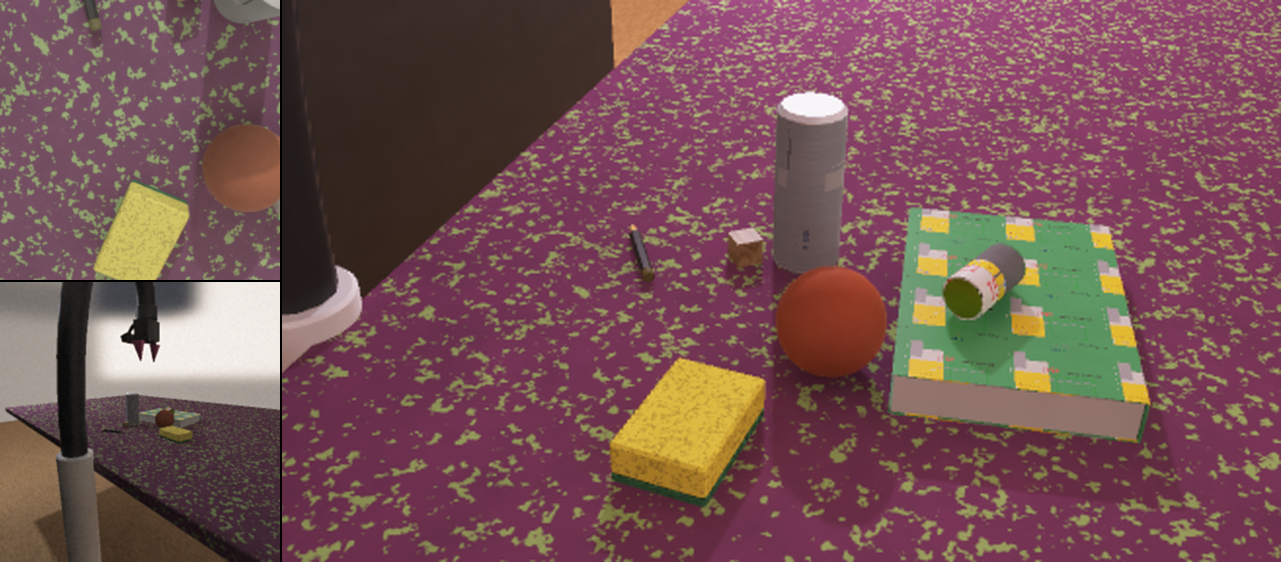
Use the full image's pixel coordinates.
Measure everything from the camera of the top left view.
1. How far does the spot at pixel <219, 253> sit from the sponge near <141, 235>? Round it.
0.09 m
2. Which one is less deep in the scene, the sponge near <141, 235> or the ball near <247, 167>?
the ball
3. Camera-to-spot at pixel <219, 253> range? Round it.
0.36 m
